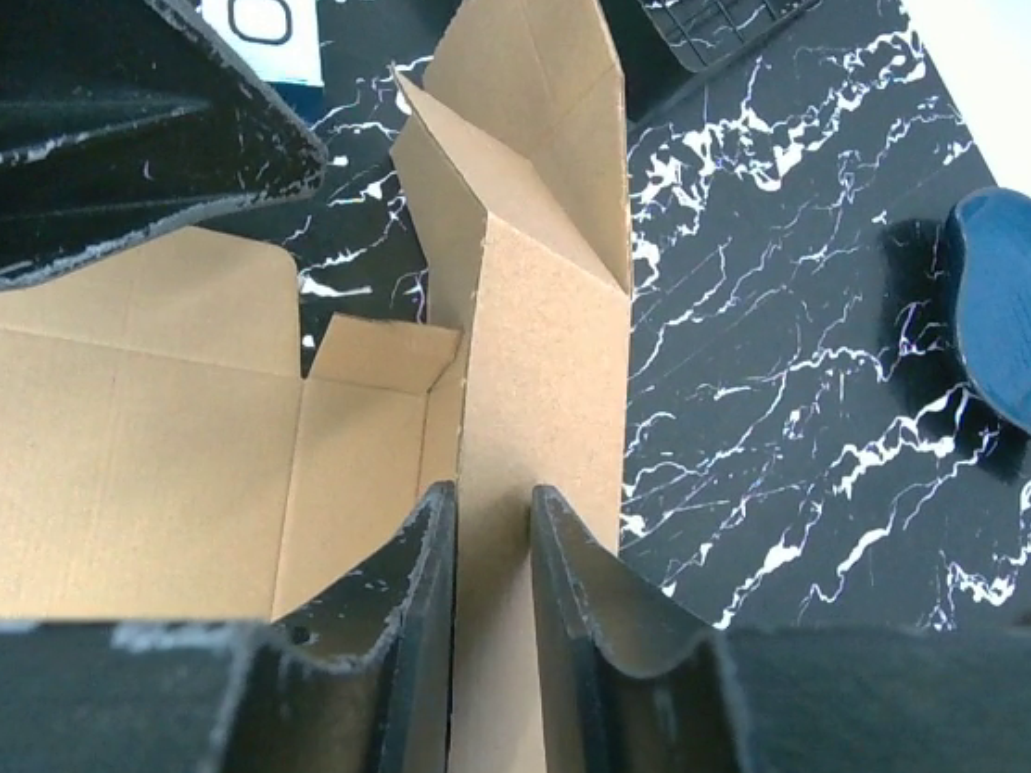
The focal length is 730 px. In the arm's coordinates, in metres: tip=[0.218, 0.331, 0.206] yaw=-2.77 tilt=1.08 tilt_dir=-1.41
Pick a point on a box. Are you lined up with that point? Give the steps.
Box: at (125, 453)
Where the gripper would land if lowered straight down: (491, 499)
Offset right in the image ≈ -0.089 m
Offset up in the image ≈ 0.026 m
Image right, in the arm's axes = (cos(yaw), sin(yaw)) = (cos(-2.77), sin(-2.77)) = (-0.932, -0.363)
Image up, in the arm's axes = (-sin(yaw), cos(yaw)) = (0.363, -0.932)
Move = offset right × image right + offset up × image up = -0.089 × (-0.932, -0.363) + 0.026 × (0.363, -0.932) = (0.092, 0.008) m
Target = tip + move = (0.218, 0.331) + (0.092, 0.008) = (0.310, 0.339) m
Distance to move = √(0.092² + 0.008²) = 0.092 m
Lined up (within 0.02 m)? 0.092 ≥ 0.02, so no
